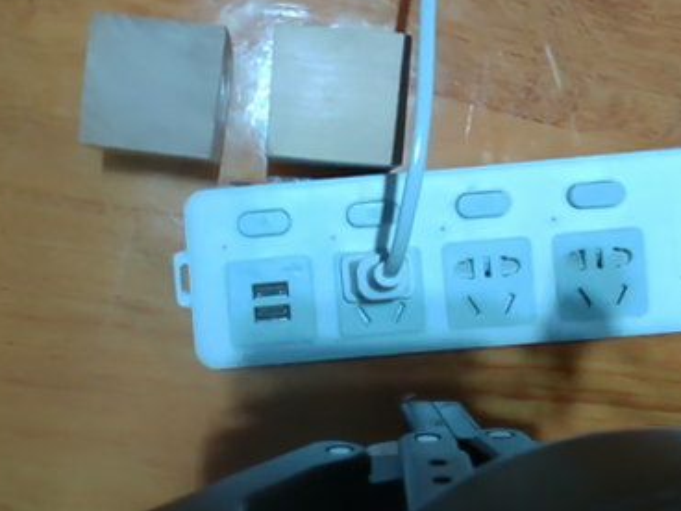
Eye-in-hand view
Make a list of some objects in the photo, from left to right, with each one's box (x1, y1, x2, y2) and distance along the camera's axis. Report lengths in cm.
wooden block: [80, 15, 231, 163]; 29.9 cm
wooden block: [268, 26, 411, 168]; 30.2 cm
white plug: [342, 254, 413, 302]; 30.6 cm

